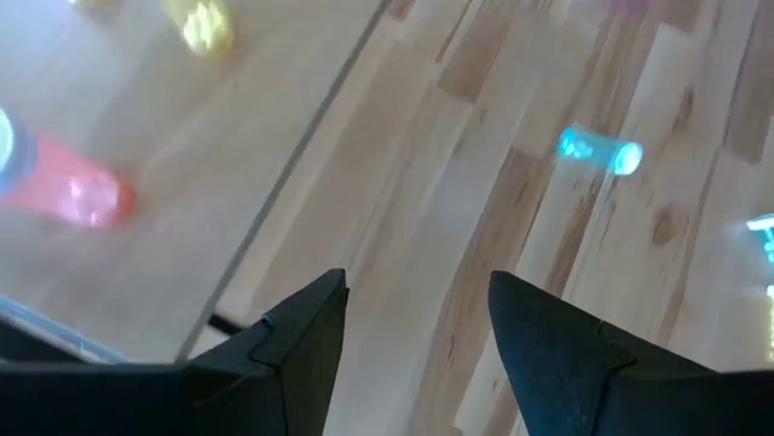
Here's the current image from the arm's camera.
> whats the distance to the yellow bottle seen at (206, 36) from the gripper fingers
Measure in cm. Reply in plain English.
The yellow bottle seen at (206, 36) is 14.7 cm away.
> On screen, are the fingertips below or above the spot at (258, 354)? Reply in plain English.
In the image, the fingertips are above the spot at (258, 354).
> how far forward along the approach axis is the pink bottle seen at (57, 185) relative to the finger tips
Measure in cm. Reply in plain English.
I'd say 2.1 cm.
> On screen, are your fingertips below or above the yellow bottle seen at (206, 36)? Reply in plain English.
In the 2D image, the fingertips are below the yellow bottle seen at (206, 36).
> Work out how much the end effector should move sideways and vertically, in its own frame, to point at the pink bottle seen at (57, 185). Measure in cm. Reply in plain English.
To line the gripper up with the pink bottle seen at (57, 185) in its own frame, it should move 11.4 cm left and 2.4 cm up.
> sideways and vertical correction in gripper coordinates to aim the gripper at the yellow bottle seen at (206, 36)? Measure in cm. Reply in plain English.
The alignment correction needed for the yellow bottle seen at (206, 36) in gripper coordinates is 9.1 cm left and 7.3 cm up.
